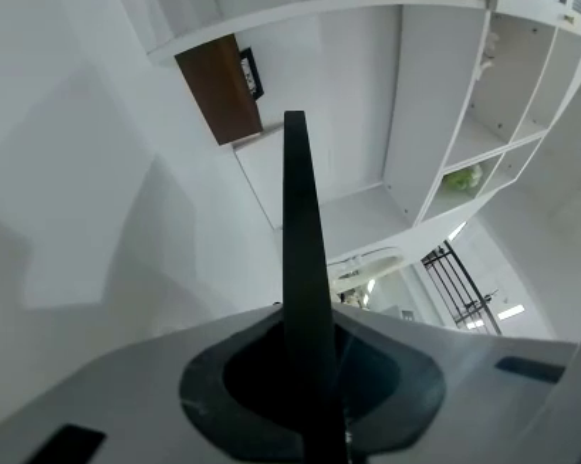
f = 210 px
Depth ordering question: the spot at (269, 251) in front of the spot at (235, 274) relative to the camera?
no
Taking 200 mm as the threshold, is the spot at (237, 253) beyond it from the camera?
yes
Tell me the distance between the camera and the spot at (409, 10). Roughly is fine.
~287 mm
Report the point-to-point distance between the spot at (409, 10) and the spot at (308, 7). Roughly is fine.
~377 mm
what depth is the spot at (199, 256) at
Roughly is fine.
~216 mm
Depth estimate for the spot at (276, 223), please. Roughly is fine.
~838 mm
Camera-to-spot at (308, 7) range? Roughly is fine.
~158 mm
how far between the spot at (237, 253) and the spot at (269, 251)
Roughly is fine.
~281 mm
